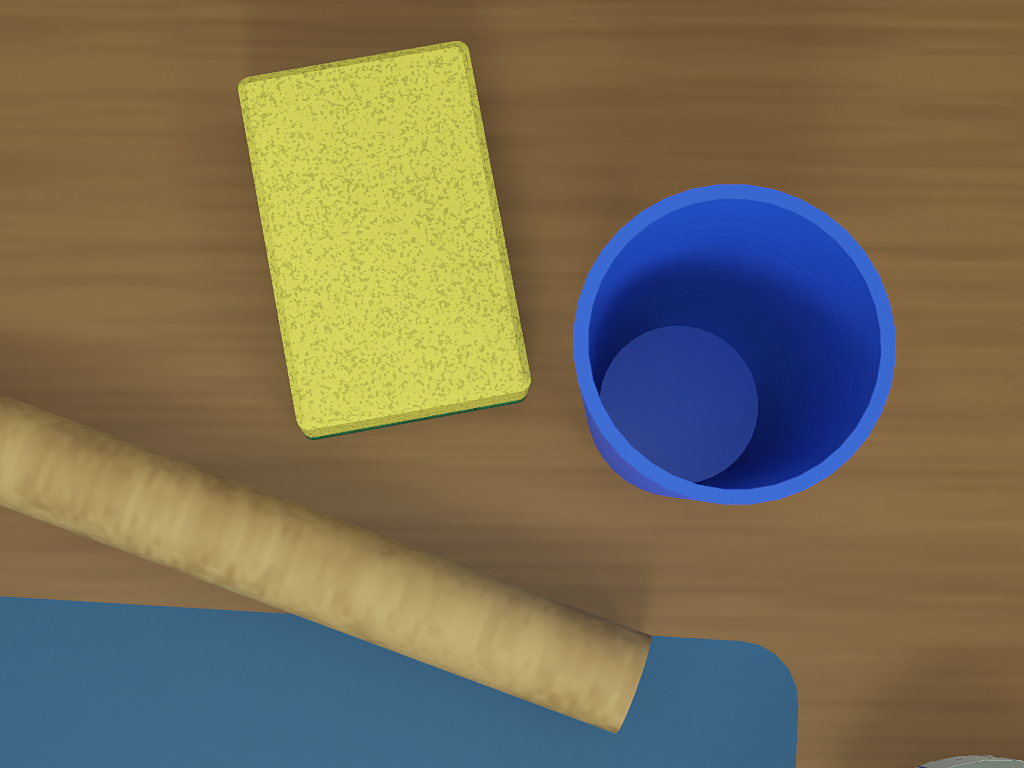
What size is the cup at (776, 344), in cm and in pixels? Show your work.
True span: about 6.5 cm
Edges: (574, 344), (895, 344)
Span in the image = 895 - 574 = 321 px
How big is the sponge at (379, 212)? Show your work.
True span: about 8.8 cm
Edges: (351, 59), (417, 420)
Span in the image = sqrt((417 - 351)^2 + (420 - 59)^2) = 367 px
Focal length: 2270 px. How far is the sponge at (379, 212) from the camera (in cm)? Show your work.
Distance from the camera = focal length * true span / span in the image = 2270 * 8.8 / 367 = 54.4 cm
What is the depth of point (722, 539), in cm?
56.3
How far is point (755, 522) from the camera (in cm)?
56.4
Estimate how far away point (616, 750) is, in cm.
55.6
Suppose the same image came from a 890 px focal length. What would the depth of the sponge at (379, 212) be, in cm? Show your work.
Distance from the camera = focal length * true span / span in the image = 890 * 8.8 / 367 = 21.3 cm
